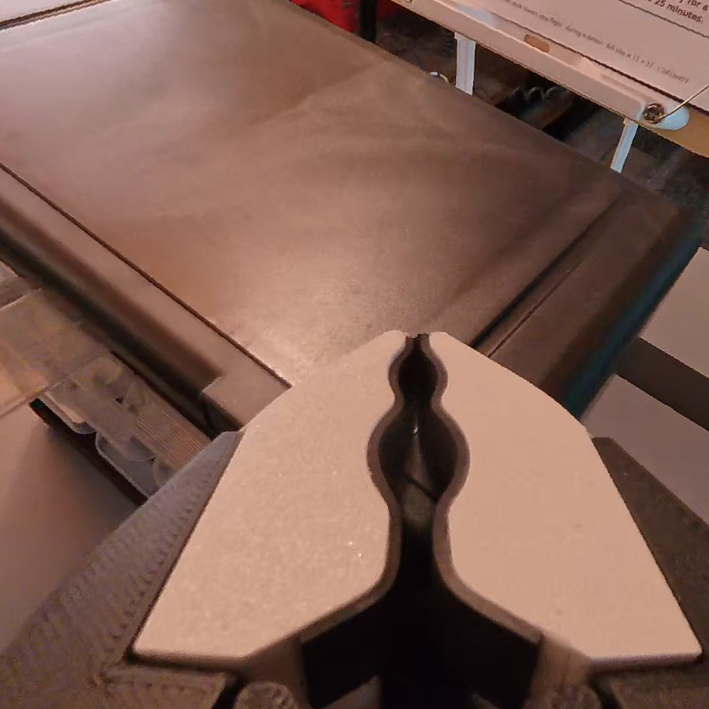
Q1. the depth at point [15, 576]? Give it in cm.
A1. Approx. 32.0 cm.

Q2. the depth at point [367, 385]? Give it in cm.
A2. Approx. 10.8 cm.

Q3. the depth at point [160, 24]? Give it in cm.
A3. Approx. 24.0 cm.

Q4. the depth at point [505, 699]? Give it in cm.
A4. Approx. 6.9 cm.

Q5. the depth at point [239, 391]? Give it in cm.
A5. Approx. 13.7 cm.

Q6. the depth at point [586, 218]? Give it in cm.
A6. Approx. 18.4 cm.

